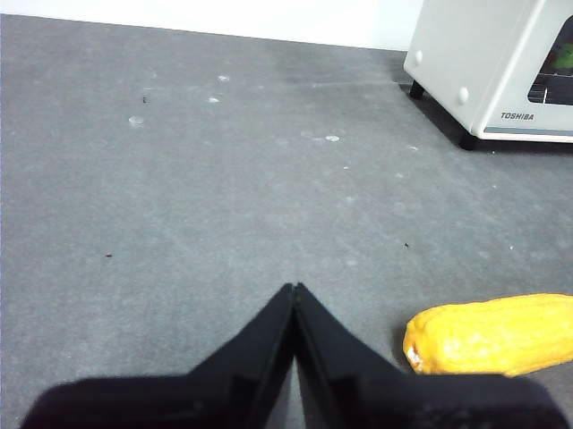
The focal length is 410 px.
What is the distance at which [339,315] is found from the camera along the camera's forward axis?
0.258 metres

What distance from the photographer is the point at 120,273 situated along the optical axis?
0.258 metres

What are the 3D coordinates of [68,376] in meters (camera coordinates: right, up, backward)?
(-0.112, -0.081, -0.204)

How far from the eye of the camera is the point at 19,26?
57.1 centimetres

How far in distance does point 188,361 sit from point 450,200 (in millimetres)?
279

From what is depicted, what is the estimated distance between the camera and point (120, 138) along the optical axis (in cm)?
38.2

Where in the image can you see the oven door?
[564, 58]

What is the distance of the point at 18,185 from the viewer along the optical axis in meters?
0.309

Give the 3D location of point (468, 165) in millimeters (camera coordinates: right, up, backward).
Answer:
(190, 54, -444)

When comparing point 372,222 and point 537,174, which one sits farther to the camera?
point 537,174

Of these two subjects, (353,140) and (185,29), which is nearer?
(353,140)

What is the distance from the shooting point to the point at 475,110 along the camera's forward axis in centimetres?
43.9

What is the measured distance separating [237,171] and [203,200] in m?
0.055

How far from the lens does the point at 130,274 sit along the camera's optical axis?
25.9 cm

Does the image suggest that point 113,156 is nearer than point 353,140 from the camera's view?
Yes

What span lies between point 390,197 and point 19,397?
0.304 metres

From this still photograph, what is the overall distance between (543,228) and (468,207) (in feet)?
0.222

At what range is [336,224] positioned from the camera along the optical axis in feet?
1.085
